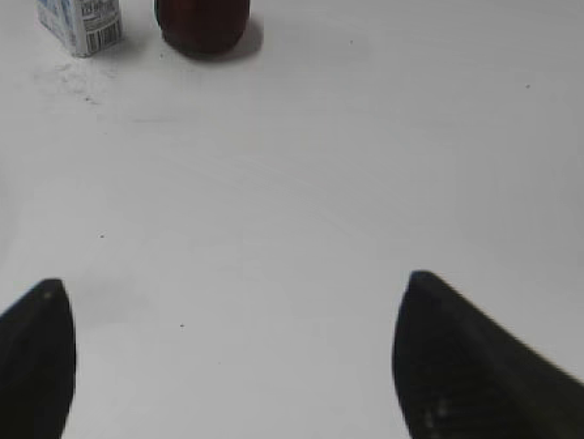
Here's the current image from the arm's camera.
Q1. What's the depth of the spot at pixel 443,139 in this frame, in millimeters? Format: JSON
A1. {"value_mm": 457}

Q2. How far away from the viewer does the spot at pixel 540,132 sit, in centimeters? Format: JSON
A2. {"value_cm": 46.4}

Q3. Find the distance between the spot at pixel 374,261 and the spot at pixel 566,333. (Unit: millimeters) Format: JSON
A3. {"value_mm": 109}

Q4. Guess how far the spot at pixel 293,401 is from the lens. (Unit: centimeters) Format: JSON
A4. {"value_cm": 33.6}

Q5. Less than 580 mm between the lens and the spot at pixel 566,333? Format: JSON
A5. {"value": true}

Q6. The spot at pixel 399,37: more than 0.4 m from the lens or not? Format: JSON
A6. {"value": true}

